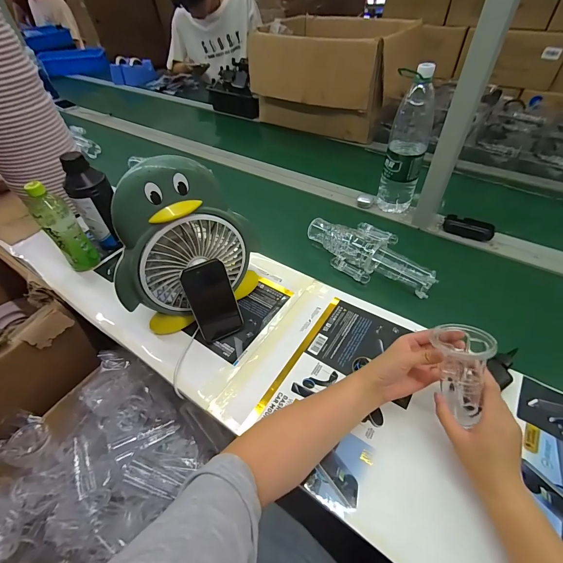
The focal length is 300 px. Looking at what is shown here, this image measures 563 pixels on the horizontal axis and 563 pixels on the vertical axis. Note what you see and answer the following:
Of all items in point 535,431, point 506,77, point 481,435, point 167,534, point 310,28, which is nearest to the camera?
point 167,534

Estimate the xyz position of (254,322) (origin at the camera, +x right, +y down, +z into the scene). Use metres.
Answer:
(-0.052, 0.080, 0.586)

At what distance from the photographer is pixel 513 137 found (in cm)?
97.3

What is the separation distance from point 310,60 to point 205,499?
1.149 meters

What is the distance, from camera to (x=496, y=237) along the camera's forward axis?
2.413 ft

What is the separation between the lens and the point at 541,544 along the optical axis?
1.021 feet

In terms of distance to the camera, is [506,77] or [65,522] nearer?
[65,522]

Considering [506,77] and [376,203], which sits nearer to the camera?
[376,203]

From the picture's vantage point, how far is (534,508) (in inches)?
12.98

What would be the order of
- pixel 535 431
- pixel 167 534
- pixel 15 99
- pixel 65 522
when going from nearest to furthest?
pixel 167 534, pixel 535 431, pixel 65 522, pixel 15 99

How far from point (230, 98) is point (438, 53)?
3.309ft

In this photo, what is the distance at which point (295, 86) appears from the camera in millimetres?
1057

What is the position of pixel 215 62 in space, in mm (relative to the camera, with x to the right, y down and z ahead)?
(-368, -1213, 1673)

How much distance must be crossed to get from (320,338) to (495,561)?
1.141 feet

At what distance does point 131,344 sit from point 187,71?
5.361 ft

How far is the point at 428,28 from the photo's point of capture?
4.542 feet

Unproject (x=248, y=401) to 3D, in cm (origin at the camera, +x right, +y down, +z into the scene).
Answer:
(-5.3, 19.3, 48.4)

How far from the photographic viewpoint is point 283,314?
0.601 metres

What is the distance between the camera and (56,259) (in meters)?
0.752

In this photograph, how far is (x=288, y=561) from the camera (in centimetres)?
45.2

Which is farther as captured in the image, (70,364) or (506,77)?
(506,77)

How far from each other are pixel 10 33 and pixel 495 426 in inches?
43.16

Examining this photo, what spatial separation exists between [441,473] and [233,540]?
291 mm
